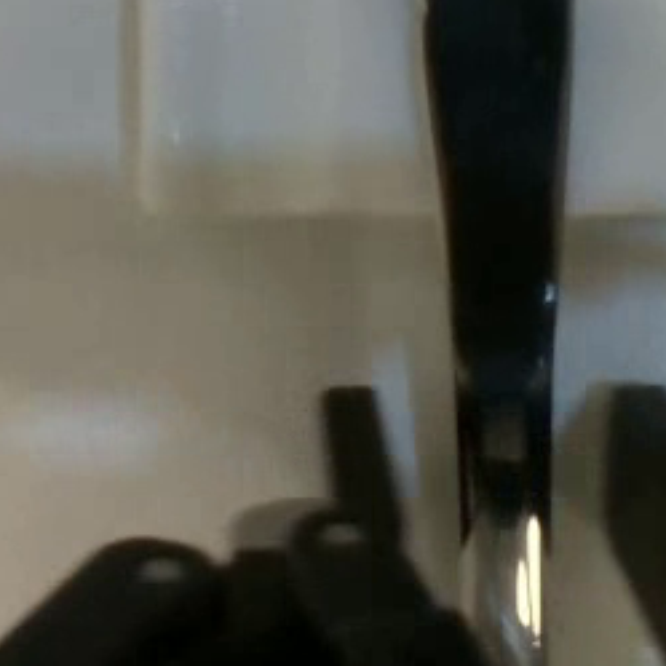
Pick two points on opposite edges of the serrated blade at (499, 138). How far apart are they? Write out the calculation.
Actual span ≈ 1.4 cm
Endpoints: (434, 137), (562, 140)
Apparent span = √((562 − 434)² + (140 − 137)²) = 128 px
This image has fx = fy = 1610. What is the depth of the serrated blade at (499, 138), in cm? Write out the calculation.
Depth = focal length × actual span ÷ apparent span = 1610 × 1.4 ÷ 128 = 17.6 cm
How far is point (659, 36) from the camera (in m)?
0.184
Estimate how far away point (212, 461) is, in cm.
20.5
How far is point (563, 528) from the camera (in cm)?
20.2
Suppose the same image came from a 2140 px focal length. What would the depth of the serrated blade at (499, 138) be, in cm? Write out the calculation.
Depth = focal length × actual span ÷ apparent span = 2140 × 1.4 ÷ 128 = 23.4 cm
